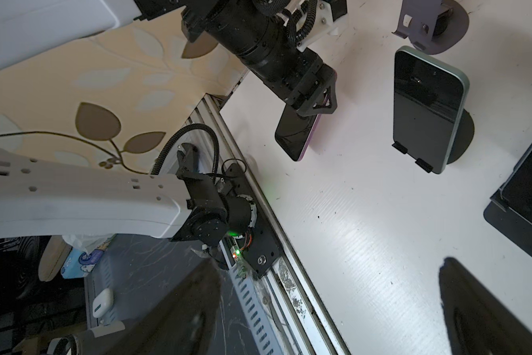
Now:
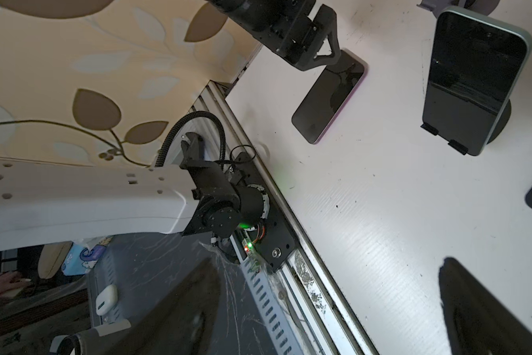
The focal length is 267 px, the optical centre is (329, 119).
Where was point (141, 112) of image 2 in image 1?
[140, 124]
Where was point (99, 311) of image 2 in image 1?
[95, 313]
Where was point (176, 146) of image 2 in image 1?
[172, 156]
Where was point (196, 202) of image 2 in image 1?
[189, 212]
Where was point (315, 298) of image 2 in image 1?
[296, 303]
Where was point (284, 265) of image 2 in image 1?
[269, 272]
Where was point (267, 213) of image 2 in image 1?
[255, 222]
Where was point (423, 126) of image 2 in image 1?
[394, 145]
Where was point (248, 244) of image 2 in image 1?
[236, 251]
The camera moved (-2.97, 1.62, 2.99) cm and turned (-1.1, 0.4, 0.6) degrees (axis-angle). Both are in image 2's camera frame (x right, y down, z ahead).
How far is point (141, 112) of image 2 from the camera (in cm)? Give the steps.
In image 1: (140, 124)
Lens distortion: small
With the camera's turn undone = (140, 124) rotated by (1.1, -0.4, -0.6) degrees = (137, 121)
Parallax in y = 121 - 112 = 9 px, too small to triangulate
Depth: about 57.4 cm
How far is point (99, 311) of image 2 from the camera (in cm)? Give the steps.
In image 1: (95, 313)
Lens distortion: small, but non-square pixels can throw off triangulation
Depth: about 58.8 cm
